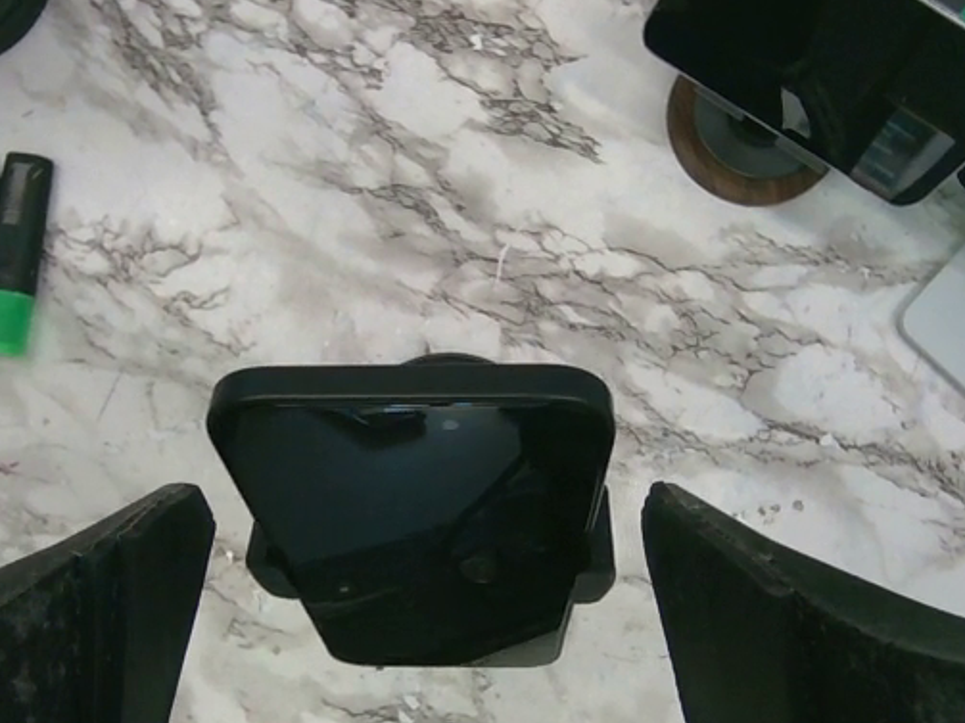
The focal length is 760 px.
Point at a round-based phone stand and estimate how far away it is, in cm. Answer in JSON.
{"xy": [733, 158], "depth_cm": 38.9}
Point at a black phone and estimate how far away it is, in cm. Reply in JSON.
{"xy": [426, 499], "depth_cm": 14.5}
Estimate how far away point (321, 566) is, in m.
0.171
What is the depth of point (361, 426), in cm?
12.6
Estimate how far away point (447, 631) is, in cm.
20.7
